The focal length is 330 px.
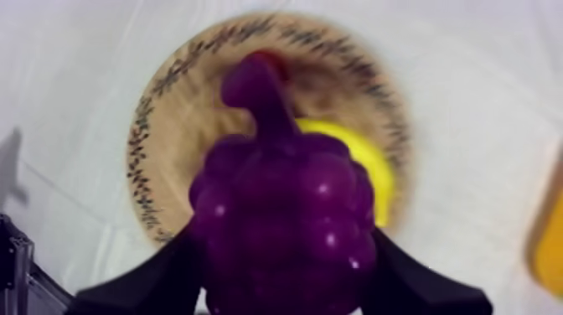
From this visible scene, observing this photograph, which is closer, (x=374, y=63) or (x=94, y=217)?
(x=374, y=63)

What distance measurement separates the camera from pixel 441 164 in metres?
0.31

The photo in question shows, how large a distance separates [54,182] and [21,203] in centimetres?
9.5

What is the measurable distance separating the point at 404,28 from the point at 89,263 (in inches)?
18.82

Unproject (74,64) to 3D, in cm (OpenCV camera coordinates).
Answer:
(-28.9, -12.6, 35.4)

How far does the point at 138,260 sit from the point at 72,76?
257 mm

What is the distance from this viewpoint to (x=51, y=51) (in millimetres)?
359

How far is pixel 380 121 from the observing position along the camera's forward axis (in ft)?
1.03

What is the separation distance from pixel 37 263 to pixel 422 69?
0.58 meters

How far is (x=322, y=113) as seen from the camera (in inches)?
12.86

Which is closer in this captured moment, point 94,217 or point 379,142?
point 379,142

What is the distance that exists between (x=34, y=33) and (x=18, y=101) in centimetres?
10.9

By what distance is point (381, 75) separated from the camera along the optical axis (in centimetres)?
31.2

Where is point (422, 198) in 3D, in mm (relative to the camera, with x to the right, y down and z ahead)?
(137, 42, 317)

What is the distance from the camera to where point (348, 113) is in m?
0.32

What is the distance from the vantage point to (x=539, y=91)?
0.976 feet

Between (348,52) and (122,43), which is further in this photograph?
(122,43)

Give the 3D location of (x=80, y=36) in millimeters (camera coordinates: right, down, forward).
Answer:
(-285, -166, 353)

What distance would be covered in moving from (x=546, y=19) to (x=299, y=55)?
0.32 meters

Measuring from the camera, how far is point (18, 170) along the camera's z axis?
369mm

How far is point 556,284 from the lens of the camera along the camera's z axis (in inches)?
11.30
